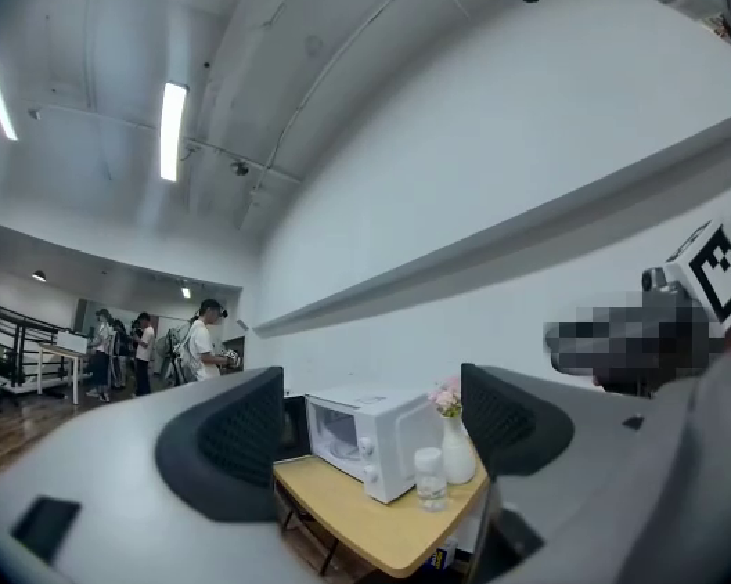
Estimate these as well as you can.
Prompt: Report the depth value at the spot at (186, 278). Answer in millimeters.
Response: 2582 millimeters

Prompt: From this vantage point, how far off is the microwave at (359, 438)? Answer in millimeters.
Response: 480 millimeters

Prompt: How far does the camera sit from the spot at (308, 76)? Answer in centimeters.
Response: 124.1 centimeters

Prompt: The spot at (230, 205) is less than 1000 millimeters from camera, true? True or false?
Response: false

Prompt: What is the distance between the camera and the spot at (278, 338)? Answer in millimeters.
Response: 2379 millimeters

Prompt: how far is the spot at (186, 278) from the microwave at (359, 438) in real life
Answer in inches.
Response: 134.6 inches

